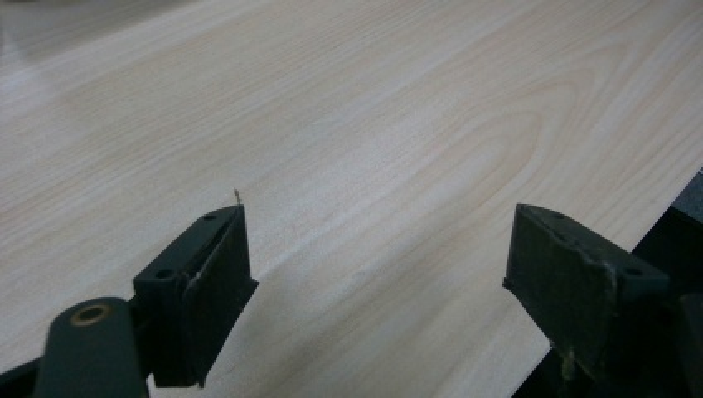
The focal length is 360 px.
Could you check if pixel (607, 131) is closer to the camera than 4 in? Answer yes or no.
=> no
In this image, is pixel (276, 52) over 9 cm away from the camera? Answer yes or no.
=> yes
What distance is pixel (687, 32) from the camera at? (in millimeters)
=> 190 mm
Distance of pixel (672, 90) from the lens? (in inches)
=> 6.8 in
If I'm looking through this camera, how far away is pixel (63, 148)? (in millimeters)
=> 136 mm
